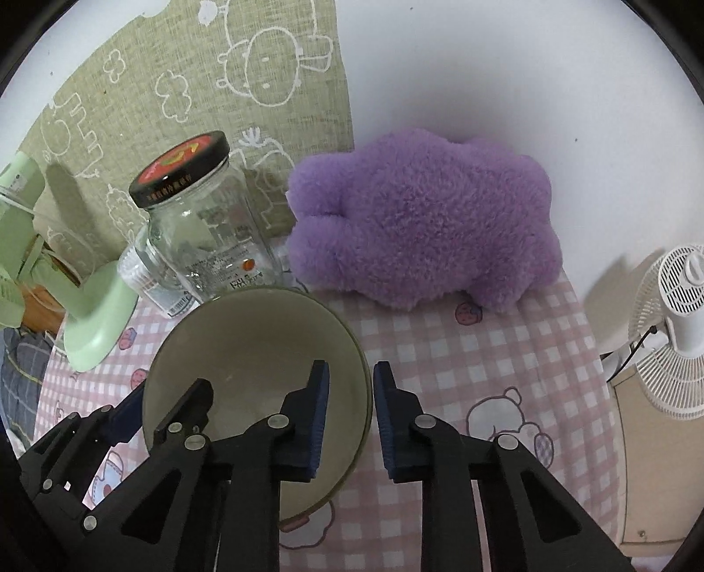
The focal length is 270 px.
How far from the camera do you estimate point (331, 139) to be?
19.6cm

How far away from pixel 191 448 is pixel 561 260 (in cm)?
26.0

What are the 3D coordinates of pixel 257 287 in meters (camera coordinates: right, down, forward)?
(-0.053, -0.008, 0.150)

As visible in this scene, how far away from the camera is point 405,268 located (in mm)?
174

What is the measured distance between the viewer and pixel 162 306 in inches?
8.34

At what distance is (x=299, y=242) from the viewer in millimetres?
196

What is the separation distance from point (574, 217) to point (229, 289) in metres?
0.380

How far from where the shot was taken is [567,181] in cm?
20.1

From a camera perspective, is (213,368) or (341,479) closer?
(341,479)

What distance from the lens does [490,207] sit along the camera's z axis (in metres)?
0.148

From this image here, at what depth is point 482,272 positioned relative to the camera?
171mm

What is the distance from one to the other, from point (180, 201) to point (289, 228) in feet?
0.494

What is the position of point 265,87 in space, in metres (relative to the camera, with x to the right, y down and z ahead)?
(-0.065, -0.166, 0.154)

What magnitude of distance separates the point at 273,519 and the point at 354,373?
0.076m

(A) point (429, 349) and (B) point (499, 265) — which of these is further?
(A) point (429, 349)

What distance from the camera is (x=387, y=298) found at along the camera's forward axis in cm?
19.4

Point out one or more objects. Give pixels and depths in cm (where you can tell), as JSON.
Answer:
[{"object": "purple plush toy", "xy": [422, 224], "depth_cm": 15.9}, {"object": "white fan", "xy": [677, 325]}]

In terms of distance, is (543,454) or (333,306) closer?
(543,454)
